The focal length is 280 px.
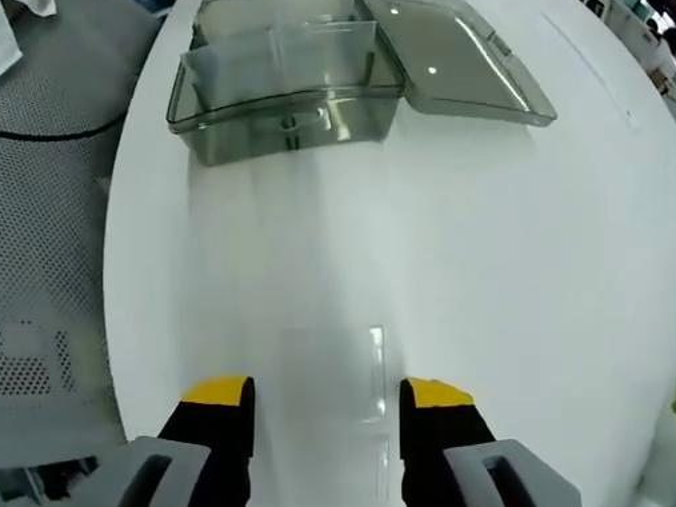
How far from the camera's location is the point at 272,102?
0.105 metres

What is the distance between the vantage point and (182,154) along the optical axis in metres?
0.150

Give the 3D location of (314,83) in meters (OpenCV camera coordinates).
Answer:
(-0.015, -0.111, 0.160)

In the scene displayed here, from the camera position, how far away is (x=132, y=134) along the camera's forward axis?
0.510 feet

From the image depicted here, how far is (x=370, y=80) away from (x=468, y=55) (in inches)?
3.28

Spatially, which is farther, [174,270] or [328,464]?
[174,270]

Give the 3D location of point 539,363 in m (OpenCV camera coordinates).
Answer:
(0.117, 0.063, 0.124)

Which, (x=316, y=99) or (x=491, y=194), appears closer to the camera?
(x=316, y=99)

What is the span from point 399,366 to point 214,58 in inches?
7.44

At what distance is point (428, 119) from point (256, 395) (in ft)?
0.610

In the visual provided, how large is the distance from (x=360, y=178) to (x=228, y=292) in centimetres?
9.1

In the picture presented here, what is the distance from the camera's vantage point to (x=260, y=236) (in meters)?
0.138

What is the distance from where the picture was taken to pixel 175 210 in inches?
5.56

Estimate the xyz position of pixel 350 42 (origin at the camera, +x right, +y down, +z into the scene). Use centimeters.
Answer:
(0.8, -11.9, 12.6)

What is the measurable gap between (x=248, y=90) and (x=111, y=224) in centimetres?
12.5

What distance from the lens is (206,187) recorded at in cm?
14.5

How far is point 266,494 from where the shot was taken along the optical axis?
0.345 ft

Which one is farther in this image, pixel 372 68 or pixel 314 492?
pixel 372 68

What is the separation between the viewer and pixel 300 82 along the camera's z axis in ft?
0.514

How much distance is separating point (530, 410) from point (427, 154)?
16.4 centimetres

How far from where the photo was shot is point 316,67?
14.5cm
